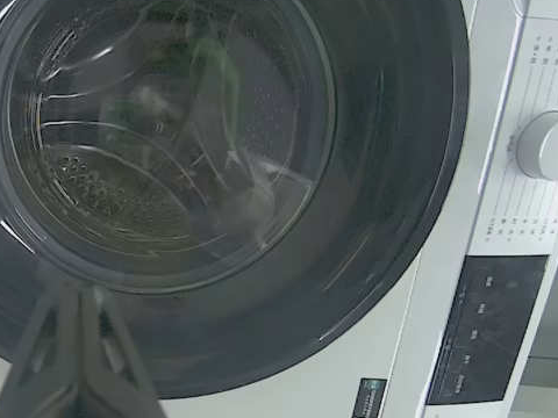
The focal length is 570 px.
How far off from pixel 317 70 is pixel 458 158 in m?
0.130

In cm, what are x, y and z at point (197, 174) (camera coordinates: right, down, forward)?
(-7.4, -3.1, 52.9)

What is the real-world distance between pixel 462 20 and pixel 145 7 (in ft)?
0.806

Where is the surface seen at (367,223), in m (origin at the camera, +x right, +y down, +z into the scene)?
(0.070, 0.013, 0.522)

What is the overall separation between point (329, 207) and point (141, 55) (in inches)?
8.38

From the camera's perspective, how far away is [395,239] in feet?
1.711

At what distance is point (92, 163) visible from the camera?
20.36 inches

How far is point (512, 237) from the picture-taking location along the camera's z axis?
582mm

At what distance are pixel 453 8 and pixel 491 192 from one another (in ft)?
0.542

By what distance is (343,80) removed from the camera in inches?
20.02

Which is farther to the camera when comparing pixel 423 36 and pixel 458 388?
pixel 458 388

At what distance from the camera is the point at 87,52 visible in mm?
499

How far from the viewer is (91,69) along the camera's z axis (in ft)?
1.652

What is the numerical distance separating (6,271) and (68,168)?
0.114 m

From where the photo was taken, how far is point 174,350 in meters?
0.513

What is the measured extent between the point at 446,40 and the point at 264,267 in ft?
0.741

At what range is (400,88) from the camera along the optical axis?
1.643 ft

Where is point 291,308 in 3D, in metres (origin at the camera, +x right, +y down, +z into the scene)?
(0.009, 0.089, 0.527)

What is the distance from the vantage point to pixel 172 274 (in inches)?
20.57
